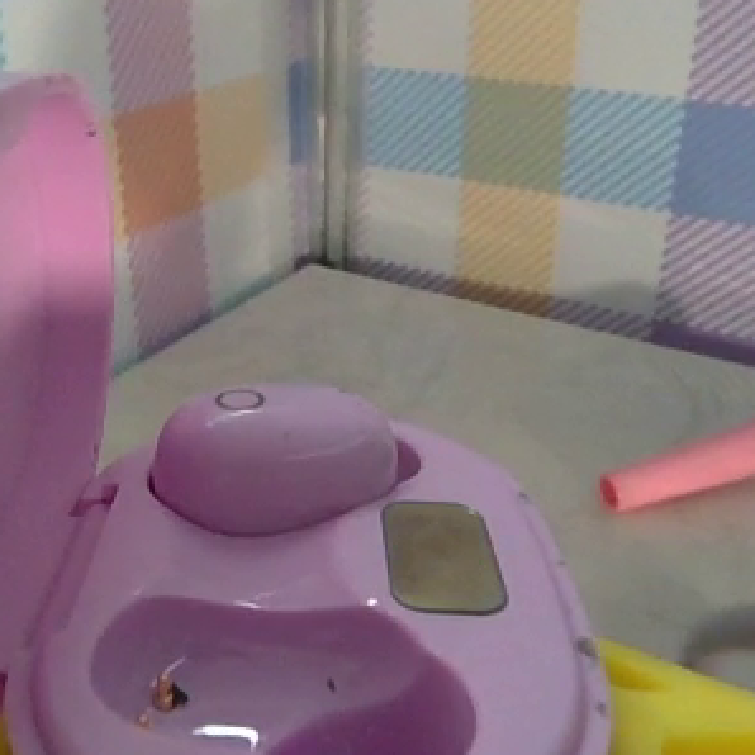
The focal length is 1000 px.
> Sanity check: how long is the pink earbud @ (269, 457) really, in centimeters? Use a full sentence.
The span of the pink earbud @ (269, 457) along its longest direction is 2.1 centimeters.
> How much distance lies between the pink earbud @ (269, 457) and the pink charging case @ (279, 647), point to point, in centimeters? Use a full sentence.
From the pink earbud @ (269, 457) to the pink charging case @ (279, 647) it is 1.6 centimeters.
> Quick one: depth of the pink earbud @ (269, 457), in centimeters? Use a full sentence.
As far as I can tell, the pink earbud @ (269, 457) is 8.0 centimeters from the camera.
> Estimate the distance from the camera to the pink charging case. Answer in centimeters. Use a full sentence.
In camera coordinates, the pink charging case has a depth of 7.0 centimeters.
